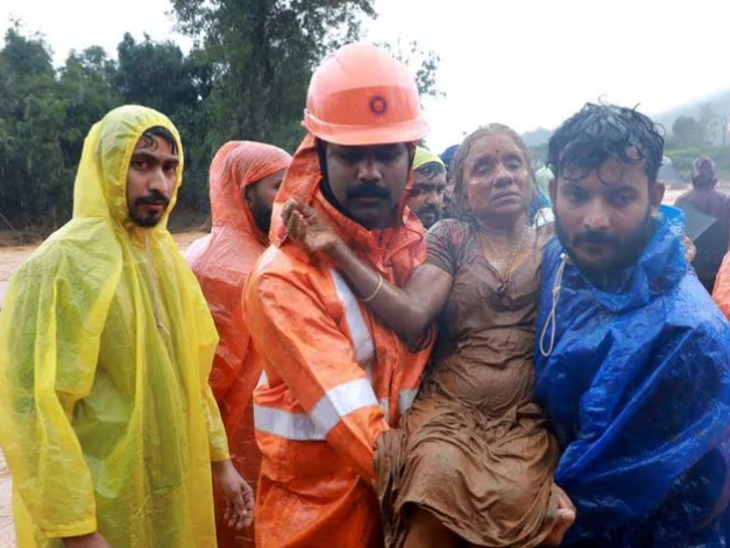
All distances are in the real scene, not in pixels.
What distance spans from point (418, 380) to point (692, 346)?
0.72 metres

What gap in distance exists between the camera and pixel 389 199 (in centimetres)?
204

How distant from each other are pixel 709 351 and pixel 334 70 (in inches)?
47.6

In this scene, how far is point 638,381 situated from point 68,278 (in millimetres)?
1674

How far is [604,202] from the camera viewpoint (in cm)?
184

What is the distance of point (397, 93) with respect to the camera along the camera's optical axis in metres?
1.98

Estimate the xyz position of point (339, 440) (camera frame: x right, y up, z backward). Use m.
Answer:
(-0.06, -0.41, -1.80)

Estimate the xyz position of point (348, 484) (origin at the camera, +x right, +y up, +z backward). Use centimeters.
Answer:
(-4, -57, -196)

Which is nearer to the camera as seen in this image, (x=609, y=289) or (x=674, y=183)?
(x=609, y=289)

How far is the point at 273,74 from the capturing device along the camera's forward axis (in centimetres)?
2147

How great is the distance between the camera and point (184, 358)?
2.59 metres

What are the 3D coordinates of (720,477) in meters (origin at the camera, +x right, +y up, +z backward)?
(0.88, -0.50, -1.76)

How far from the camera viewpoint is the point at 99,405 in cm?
228

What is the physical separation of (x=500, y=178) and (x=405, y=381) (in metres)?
0.71

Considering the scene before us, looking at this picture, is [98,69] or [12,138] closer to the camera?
[12,138]

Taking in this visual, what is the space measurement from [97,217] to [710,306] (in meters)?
1.88

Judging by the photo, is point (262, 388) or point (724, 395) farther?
point (262, 388)

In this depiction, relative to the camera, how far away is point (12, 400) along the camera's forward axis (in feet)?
6.99

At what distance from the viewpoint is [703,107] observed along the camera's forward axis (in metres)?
59.1

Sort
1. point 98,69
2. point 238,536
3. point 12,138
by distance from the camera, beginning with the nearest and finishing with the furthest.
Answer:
point 238,536 < point 12,138 < point 98,69

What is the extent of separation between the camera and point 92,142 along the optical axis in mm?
2497

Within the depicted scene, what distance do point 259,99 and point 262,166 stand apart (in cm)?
1887

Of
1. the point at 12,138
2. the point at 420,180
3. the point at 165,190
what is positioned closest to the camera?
the point at 165,190
